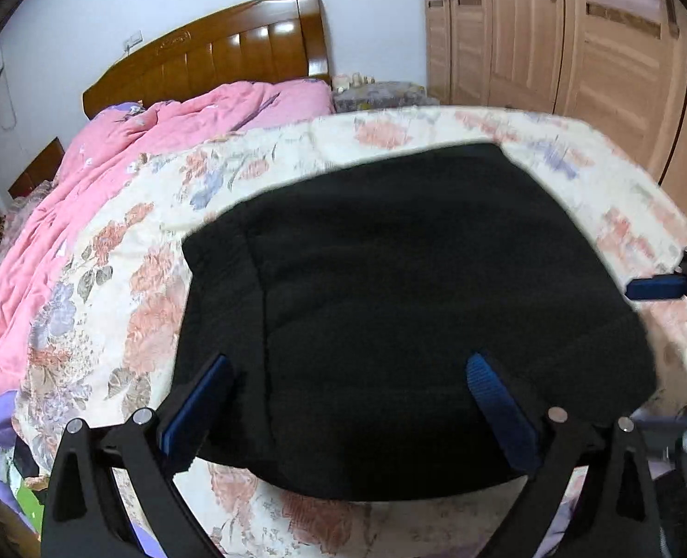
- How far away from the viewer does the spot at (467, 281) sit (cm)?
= 15.1
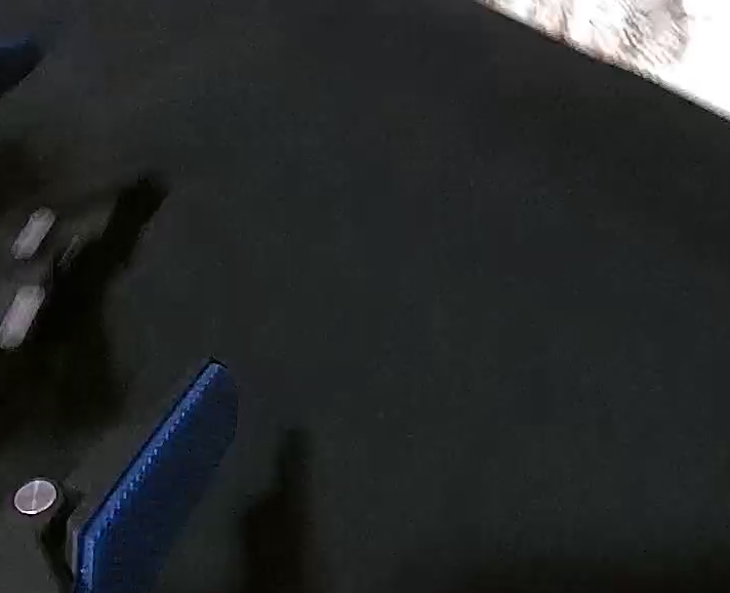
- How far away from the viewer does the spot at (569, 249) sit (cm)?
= 14.8
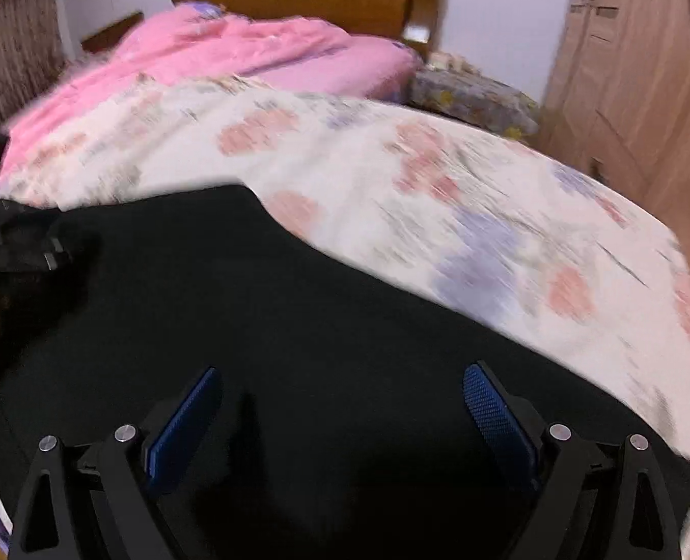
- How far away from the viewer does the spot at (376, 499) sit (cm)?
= 10.1
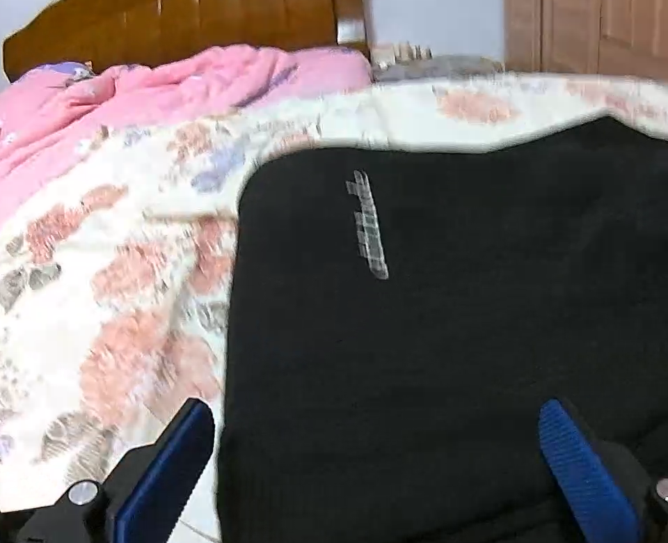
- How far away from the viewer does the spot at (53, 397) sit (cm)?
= 19.3
